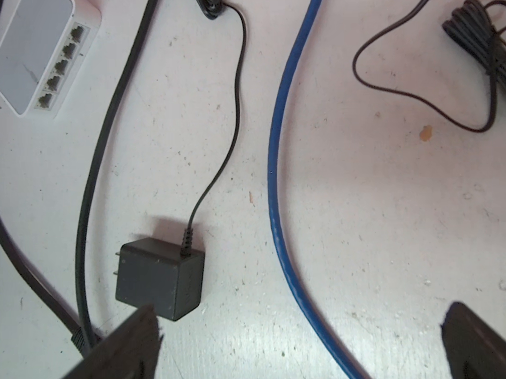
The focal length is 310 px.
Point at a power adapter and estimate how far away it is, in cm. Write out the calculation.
Position in the image: (158, 272)
Edges: (118, 267), (201, 290)
Apparent span = √((201 - 118)² + (290 - 267)²) = 86 px
Real span ≈ 5.5 cm
Depth = focal length × real span / apparent span = 310 × 5.5 / 86 = 19.8 cm
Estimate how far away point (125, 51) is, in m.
0.246
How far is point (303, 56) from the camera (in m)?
0.192
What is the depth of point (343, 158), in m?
0.179
